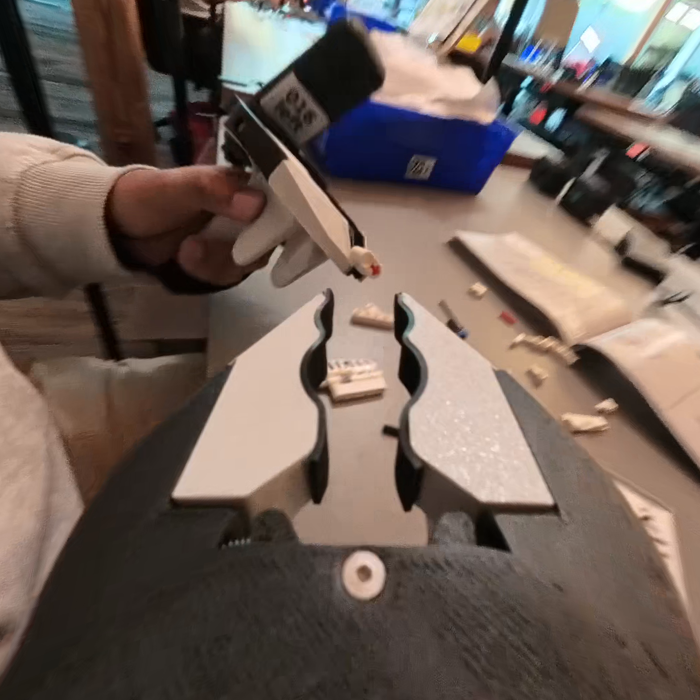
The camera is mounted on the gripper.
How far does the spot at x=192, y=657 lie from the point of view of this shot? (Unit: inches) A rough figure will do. 2 inches
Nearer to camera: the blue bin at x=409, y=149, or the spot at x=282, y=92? the spot at x=282, y=92
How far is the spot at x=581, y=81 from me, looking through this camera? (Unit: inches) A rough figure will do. 78 inches
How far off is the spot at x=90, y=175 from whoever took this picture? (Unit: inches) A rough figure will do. 9 inches
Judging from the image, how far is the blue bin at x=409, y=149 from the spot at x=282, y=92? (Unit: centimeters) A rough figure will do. 30 centimeters
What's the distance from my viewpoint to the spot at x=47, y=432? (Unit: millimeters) 196 millimeters
